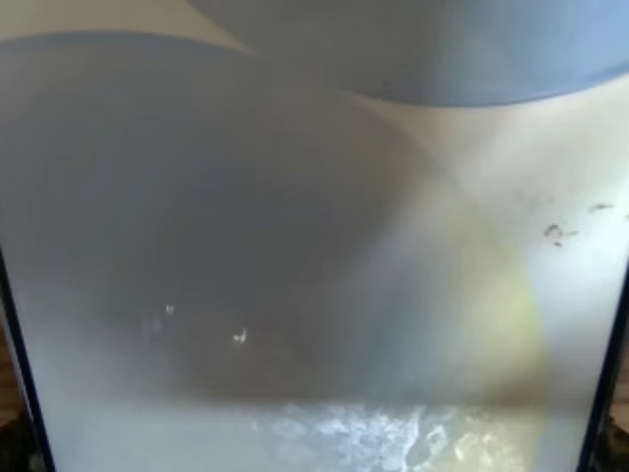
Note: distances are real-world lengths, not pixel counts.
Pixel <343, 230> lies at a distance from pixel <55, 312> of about 3.5 cm.
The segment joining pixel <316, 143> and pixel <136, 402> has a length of 4.1 cm.
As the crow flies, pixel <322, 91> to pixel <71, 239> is 3.2 cm.
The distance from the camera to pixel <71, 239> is 7.1 cm.
